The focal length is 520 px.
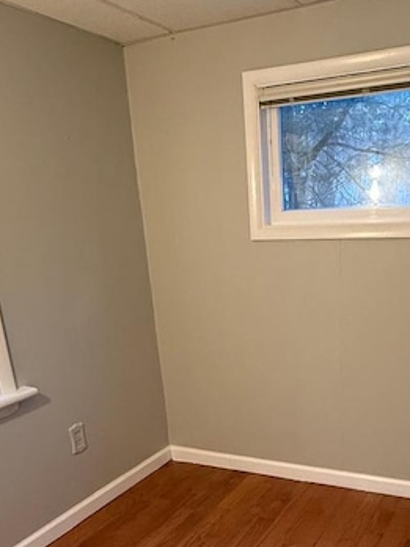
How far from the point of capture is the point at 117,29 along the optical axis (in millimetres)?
2585

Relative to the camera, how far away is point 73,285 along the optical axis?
2.46m

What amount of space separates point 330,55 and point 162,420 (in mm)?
1959

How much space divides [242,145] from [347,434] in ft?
4.68

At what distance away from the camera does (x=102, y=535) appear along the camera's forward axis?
226 cm

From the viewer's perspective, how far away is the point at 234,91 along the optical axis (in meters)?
2.54

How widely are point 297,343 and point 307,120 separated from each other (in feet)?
3.23

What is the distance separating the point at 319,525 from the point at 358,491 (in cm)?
36

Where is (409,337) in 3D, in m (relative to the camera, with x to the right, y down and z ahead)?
(0.91, 0.29, 2.20)

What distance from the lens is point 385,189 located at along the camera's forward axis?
2.29 m

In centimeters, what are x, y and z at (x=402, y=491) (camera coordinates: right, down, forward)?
(95, 104, 225)

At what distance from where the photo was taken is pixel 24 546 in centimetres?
213

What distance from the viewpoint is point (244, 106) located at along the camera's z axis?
2514mm

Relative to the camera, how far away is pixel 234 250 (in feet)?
8.60

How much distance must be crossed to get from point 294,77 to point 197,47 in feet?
1.61

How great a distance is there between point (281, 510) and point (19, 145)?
73.9 inches

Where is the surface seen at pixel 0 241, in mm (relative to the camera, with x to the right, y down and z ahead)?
(-743, -78, 2192)

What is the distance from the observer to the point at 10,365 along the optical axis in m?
2.18
